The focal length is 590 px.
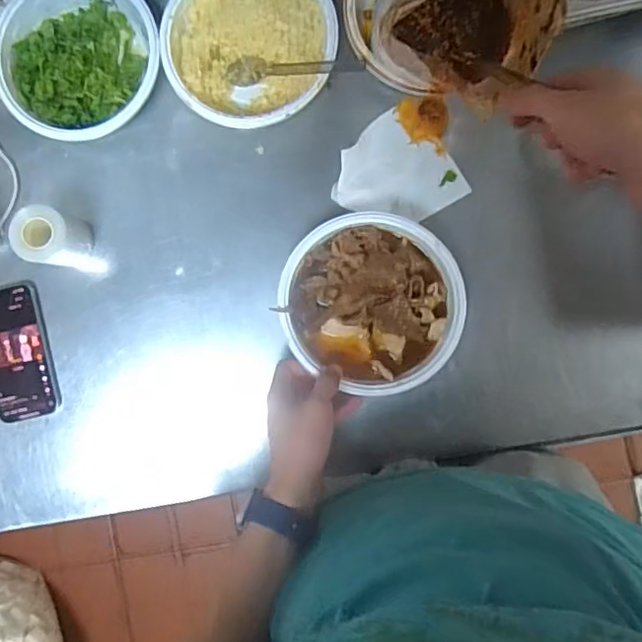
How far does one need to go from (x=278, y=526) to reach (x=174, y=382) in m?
0.222

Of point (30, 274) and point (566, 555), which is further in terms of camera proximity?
point (30, 274)

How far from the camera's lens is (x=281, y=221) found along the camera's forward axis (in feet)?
2.098

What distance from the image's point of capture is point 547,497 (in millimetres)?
511

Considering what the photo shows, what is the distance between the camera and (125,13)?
0.585 m

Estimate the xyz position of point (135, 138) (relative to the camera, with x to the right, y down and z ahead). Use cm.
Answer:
(-19.8, -19.4, 60.1)

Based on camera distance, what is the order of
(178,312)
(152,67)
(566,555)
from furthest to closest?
(178,312) > (152,67) > (566,555)

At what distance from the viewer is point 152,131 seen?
1.983 ft

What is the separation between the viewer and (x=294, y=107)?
0.573 m

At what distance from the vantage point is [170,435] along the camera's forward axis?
636mm

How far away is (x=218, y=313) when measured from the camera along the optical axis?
2.073ft

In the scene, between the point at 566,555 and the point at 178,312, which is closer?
the point at 566,555

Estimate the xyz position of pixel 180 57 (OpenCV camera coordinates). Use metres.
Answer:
(-0.144, -0.270, 0.581)

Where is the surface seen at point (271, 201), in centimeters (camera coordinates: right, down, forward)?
(-5.6, -12.9, 63.5)

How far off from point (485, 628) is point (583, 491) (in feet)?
0.921

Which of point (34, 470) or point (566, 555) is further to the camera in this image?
point (34, 470)

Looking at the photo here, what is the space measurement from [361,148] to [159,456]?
388 millimetres

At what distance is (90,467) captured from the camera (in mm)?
626

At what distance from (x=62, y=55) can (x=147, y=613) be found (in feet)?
4.264

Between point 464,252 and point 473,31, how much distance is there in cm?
21.3

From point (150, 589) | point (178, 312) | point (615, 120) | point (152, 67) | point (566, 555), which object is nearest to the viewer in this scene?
point (615, 120)

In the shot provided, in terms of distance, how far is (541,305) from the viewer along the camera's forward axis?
0.646 meters

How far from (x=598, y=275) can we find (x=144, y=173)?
47.4cm
